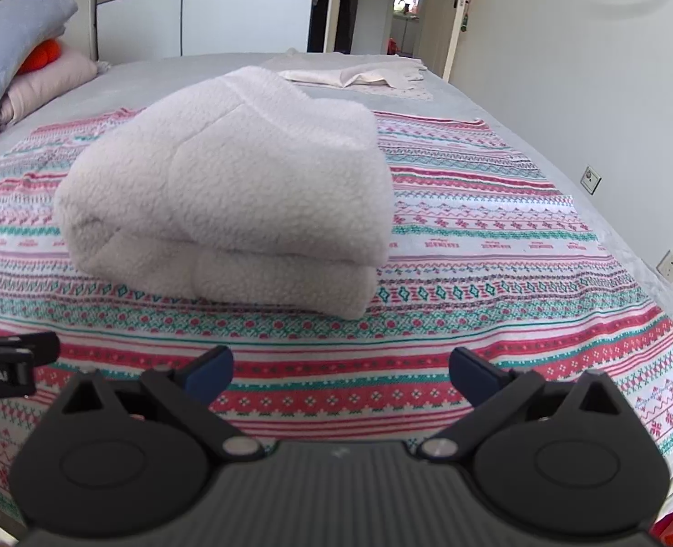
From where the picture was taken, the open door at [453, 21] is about 1581 mm away.
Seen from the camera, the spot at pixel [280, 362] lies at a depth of 245 mm.
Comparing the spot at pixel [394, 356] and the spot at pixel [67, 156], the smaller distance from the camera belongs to the spot at pixel [394, 356].
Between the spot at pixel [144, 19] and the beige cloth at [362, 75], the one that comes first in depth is the beige cloth at [362, 75].
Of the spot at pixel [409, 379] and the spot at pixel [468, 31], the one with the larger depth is the spot at pixel [468, 31].
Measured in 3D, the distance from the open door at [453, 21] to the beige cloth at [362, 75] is 1445 mm.
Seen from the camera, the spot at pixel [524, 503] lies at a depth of 38 mm.
